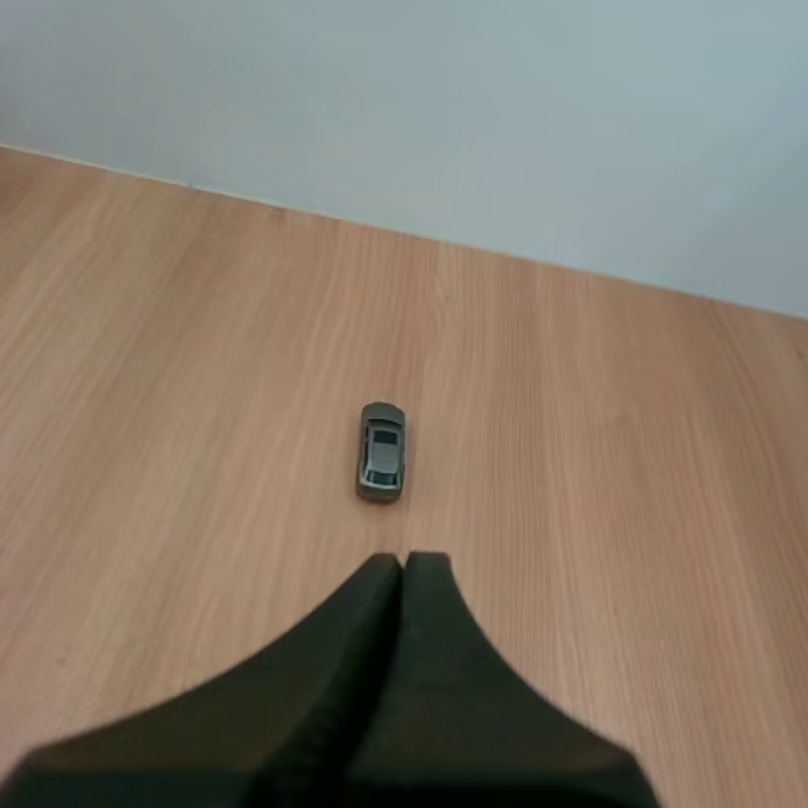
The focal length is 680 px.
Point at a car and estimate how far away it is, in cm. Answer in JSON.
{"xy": [381, 470], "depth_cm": 37.5}
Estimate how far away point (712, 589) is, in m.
0.402
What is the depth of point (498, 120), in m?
0.498
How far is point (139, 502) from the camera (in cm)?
35.0
